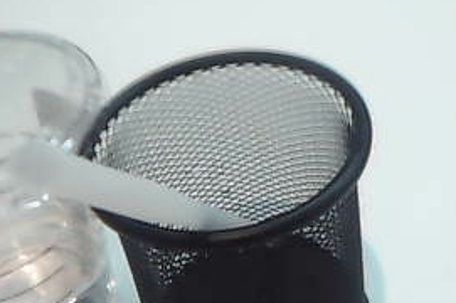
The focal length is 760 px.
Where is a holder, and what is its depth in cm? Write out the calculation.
Position in the image: (244, 256)
Edge pixels: (132, 271), (359, 213)
Size in the image = √((359 − 132)² + (271 − 213)²) = 234 px
True size ≈ 7.2 cm
Distance from the camera = focal length × true size / size in the image = 760 × 7.2 / 234 = 23.4 cm
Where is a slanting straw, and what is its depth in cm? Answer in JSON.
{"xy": [120, 184], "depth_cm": 22.3}
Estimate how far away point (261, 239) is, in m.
0.209
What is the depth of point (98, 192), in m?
0.219
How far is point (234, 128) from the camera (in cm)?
27.3
